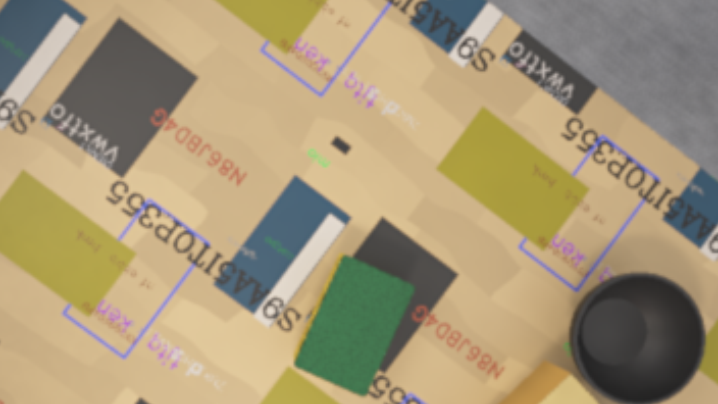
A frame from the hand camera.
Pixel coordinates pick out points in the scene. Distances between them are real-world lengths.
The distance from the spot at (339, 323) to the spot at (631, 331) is 23.8 cm.
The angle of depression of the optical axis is 82°.
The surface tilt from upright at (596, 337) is 89°.
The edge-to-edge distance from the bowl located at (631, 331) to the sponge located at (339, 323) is 12.1 cm.
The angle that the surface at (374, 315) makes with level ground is 0°.
